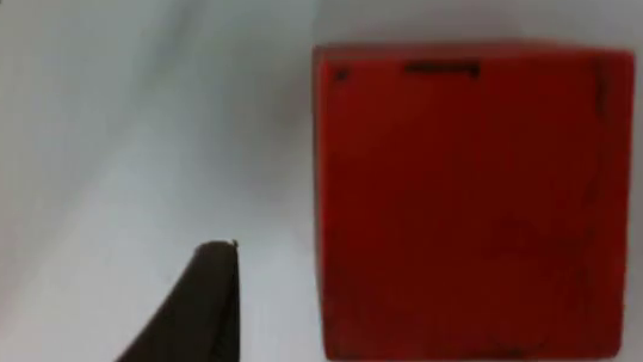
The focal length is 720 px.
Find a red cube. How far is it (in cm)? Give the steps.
Position in the image: (474, 159)
Edge pixels: (317, 202), (627, 199)
Span in the image = √((627 - 317)² + (202 - 199)²) = 310 px
Physical span ≈ 5.0 cm
Depth = focal length · physical span / span in the image = 720 · 5.0 / 310 = 11.6 cm
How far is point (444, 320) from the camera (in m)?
0.122
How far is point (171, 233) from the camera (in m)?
0.173
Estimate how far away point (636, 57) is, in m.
0.165
